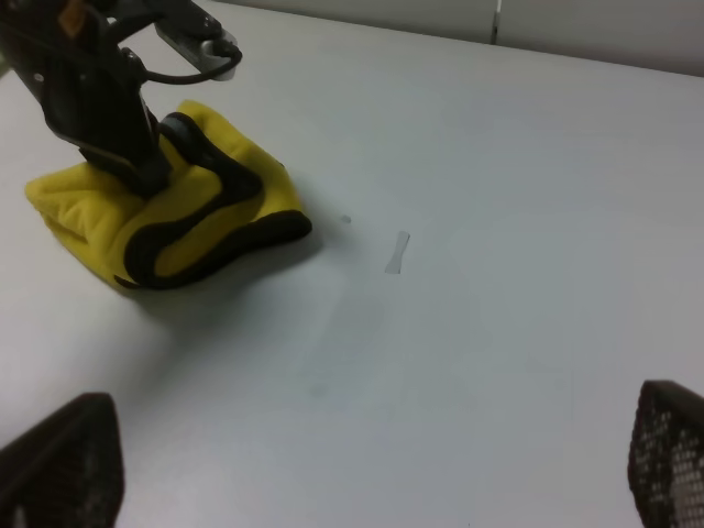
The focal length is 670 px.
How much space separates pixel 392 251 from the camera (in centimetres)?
47.5

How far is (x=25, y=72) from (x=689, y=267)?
0.419m

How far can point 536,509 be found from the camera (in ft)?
1.162

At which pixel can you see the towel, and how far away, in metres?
[99,209], 0.425 metres

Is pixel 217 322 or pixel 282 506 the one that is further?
pixel 217 322

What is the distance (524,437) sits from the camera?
38.1cm

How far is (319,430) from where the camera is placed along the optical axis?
387 mm

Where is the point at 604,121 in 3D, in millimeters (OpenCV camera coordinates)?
(207, -119, 560)

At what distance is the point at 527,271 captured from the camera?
0.459m

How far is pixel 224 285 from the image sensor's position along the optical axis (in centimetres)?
46.0

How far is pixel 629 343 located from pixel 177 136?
31.6 cm

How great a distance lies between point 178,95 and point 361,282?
10.81 inches

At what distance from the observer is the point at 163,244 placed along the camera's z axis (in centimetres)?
42.9

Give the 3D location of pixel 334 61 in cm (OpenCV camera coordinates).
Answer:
(-1.8, -19.2, 63.3)

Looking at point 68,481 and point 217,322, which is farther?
point 217,322

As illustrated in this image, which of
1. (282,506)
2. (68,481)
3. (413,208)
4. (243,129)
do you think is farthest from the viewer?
(243,129)

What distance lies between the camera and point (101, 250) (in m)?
0.420

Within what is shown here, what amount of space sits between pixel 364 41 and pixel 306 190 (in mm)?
214
